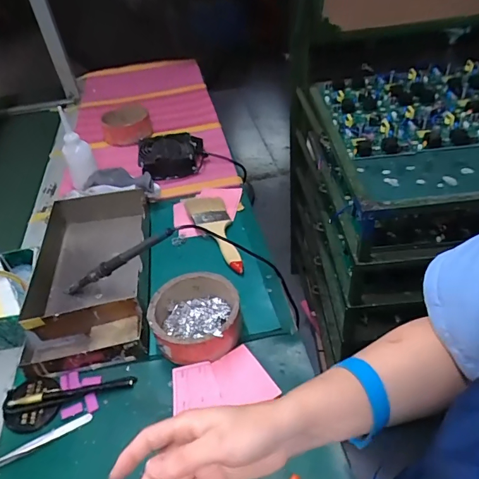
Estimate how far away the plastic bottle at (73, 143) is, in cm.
84.0
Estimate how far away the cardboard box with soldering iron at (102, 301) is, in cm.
64.1
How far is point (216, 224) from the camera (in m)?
0.702
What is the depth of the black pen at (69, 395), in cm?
51.2
